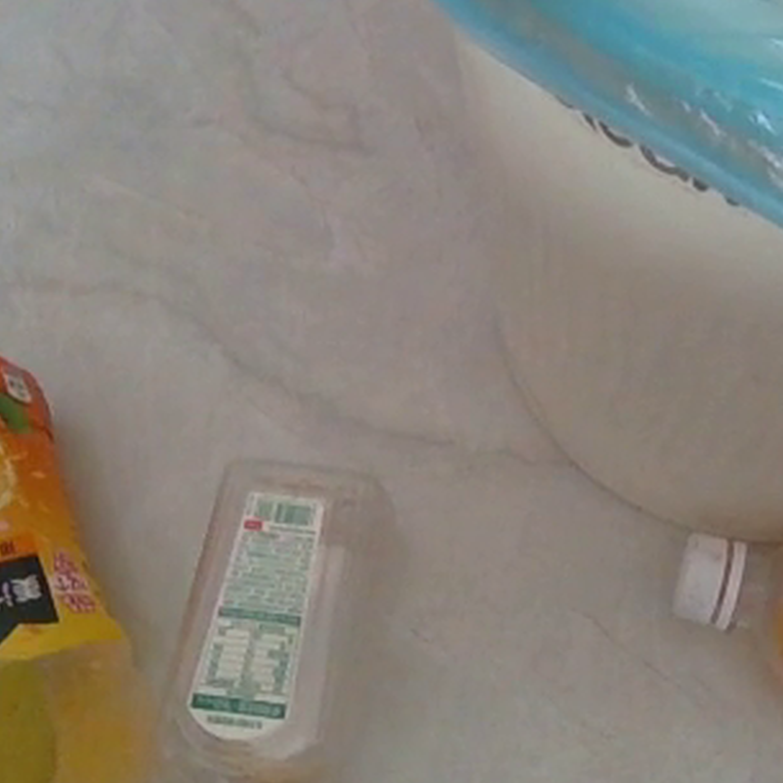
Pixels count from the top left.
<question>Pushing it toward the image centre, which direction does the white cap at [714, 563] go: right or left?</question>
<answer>Left.</answer>
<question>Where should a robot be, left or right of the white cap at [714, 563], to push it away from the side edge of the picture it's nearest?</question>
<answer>Right.</answer>
